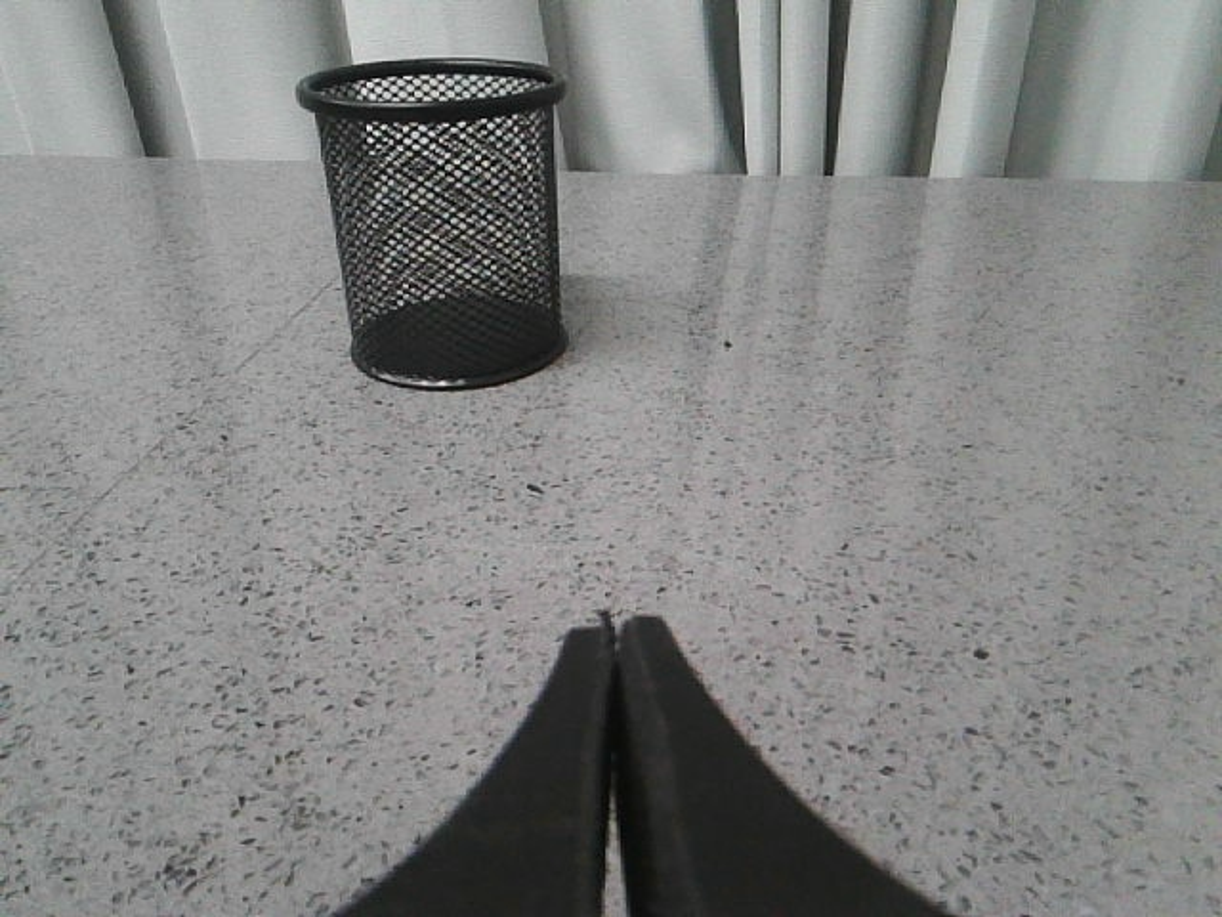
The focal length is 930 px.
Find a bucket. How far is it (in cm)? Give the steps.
Position in the image: (440, 220)
Edges: (332, 226), (557, 224)
Span in the image = √((557 - 332)² + (226 - 224)²) = 225 px
True span ≈ 7.8 cm
Distance = focal length × true span / span in the image = 930 × 7.8 / 225 = 32.2 cm
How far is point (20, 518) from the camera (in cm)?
26.1
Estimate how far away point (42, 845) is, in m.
0.171
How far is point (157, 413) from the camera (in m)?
0.315
